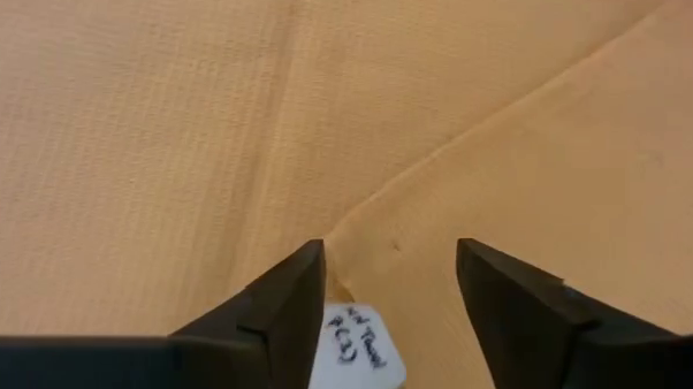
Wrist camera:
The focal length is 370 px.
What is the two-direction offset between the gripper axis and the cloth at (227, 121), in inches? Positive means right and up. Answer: [-2.4, 1.3]
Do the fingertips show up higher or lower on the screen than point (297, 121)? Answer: lower
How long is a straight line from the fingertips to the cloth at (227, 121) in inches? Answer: 3.4
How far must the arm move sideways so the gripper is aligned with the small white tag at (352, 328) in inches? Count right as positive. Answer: -0.4
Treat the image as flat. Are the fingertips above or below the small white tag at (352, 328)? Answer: above
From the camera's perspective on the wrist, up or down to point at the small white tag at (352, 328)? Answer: down
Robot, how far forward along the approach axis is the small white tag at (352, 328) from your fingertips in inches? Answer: 0.6
